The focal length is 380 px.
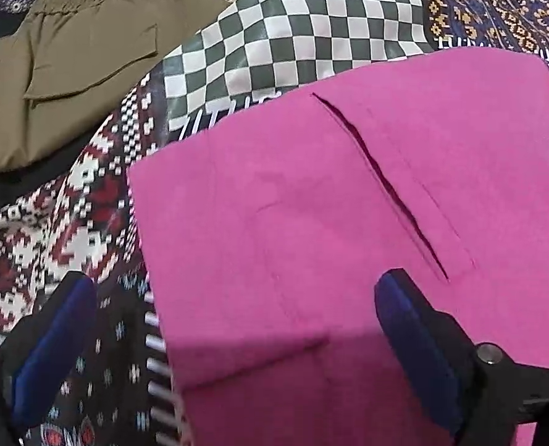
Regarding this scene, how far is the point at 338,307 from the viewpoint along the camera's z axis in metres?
0.12

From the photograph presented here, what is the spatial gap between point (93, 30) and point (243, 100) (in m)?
0.17

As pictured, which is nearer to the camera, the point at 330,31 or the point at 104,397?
the point at 104,397

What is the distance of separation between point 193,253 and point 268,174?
4.2 centimetres

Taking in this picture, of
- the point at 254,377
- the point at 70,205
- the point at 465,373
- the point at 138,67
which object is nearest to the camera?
the point at 465,373

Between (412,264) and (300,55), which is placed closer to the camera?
(412,264)

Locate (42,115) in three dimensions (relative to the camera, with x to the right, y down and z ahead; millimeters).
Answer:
(-176, -78, 242)

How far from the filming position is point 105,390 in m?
0.14

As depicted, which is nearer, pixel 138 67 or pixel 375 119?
pixel 375 119

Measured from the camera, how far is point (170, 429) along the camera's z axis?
0.12m

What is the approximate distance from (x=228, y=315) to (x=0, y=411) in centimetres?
7.9

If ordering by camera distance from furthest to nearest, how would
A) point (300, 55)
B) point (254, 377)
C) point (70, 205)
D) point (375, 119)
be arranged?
point (300, 55), point (70, 205), point (375, 119), point (254, 377)

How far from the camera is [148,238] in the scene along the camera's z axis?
0.480 ft

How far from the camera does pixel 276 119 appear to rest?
0.548 ft

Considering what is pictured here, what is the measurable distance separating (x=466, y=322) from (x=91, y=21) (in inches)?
13.39

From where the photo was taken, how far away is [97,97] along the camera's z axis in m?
0.24

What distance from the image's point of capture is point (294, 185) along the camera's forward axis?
14.5 cm

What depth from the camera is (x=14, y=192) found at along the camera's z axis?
23.5 centimetres

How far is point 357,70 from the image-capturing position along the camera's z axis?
0.19 metres

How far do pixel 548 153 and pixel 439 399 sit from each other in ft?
0.48

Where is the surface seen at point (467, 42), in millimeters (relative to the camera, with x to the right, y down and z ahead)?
(160, -138, 252)

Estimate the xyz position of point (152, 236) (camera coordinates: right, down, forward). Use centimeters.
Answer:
(-4.8, 0.6, 14.6)

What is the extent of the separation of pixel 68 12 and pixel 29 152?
151mm
